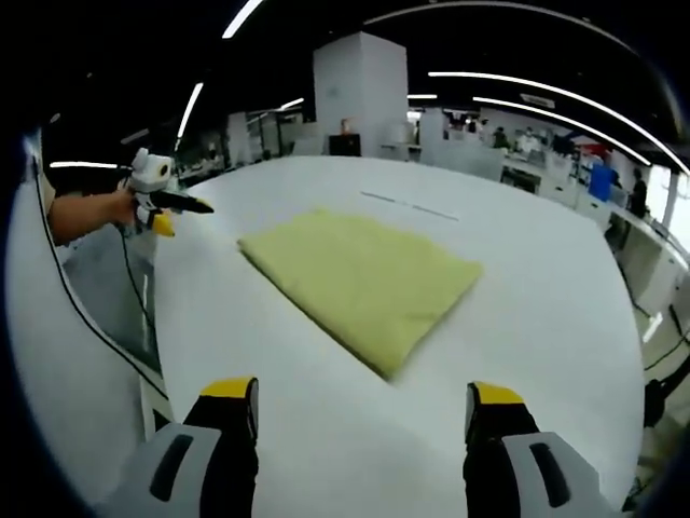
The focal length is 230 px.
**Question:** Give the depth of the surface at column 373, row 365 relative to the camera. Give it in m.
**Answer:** Along the camera's viewing axis, the surface at column 373, row 365 is 0.190 m out.

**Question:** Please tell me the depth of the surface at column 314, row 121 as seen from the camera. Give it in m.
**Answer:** The depth of the surface at column 314, row 121 is 3.052 m.

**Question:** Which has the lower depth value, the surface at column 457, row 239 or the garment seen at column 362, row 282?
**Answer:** Of the two, the surface at column 457, row 239 and the garment seen at column 362, row 282, the one nearest the camera is the garment seen at column 362, row 282.

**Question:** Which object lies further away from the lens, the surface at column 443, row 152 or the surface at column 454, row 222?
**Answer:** Of the surface at column 443, row 152 and the surface at column 454, row 222, the camera is farther from the surface at column 443, row 152.

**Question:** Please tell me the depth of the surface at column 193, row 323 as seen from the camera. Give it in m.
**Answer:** The surface at column 193, row 323 sits 0.239 m from the camera.

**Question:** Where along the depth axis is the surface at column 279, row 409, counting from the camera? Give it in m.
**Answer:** The distance from the camera to the surface at column 279, row 409 is 0.158 m.

